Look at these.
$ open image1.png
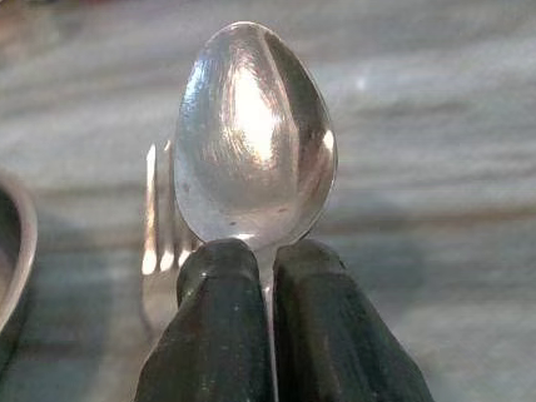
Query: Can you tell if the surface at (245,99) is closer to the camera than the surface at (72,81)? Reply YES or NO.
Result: YES.
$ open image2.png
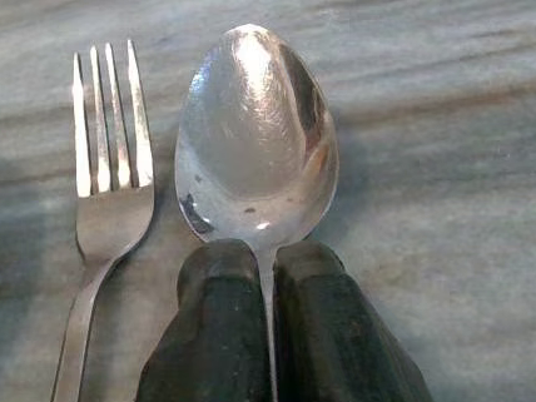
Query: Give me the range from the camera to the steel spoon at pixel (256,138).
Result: It's 13.0cm away.
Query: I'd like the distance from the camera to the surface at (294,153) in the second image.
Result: I'd estimate 12.9cm.
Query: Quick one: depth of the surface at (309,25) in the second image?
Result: About 17.6cm from the camera.
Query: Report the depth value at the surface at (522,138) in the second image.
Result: About 12.1cm from the camera.
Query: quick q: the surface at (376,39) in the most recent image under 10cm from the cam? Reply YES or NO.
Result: NO.
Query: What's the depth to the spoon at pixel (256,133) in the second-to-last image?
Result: Depth: 12.8cm.
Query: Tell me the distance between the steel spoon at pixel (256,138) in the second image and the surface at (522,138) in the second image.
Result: Looks like 6.1cm.
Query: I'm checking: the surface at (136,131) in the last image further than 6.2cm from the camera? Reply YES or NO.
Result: YES.
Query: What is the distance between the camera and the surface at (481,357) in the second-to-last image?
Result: It's 11.4cm away.
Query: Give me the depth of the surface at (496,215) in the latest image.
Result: The surface at (496,215) in the latest image sits about 10.8cm away.
